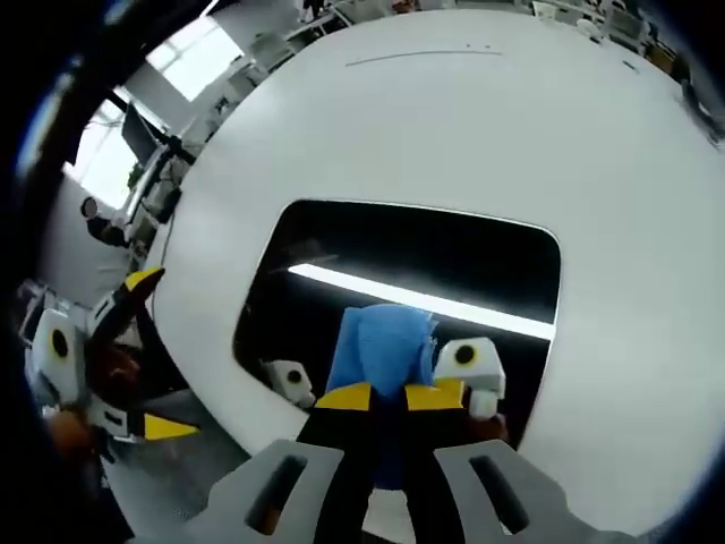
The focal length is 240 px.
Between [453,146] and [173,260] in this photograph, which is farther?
[173,260]

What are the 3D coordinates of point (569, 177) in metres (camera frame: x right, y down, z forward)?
(0.154, -0.079, 0.131)

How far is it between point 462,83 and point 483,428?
34.0cm

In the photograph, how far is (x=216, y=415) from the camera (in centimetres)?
17.6

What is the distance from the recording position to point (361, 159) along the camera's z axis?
207mm

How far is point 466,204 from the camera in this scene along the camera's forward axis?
0.513 feet

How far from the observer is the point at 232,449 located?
15.5cm

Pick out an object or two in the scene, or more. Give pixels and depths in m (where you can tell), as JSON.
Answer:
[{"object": "bright ceiling light strip", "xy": [419, 304]}, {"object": "dark mirror", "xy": [374, 244]}, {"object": "blue cleaning cloth", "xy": [383, 346], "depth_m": 0.106}]

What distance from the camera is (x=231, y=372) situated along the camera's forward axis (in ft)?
0.602

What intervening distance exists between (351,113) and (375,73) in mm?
131

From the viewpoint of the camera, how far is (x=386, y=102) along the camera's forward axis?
232 millimetres

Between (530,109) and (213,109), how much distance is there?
17.097 feet

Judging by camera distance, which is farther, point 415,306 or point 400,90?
point 400,90

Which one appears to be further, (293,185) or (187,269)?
(187,269)

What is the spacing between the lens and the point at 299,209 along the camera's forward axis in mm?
204

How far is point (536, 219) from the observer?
134mm

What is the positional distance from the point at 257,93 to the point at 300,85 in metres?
0.291

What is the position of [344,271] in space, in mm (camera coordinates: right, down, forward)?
(-22, -4, 166)
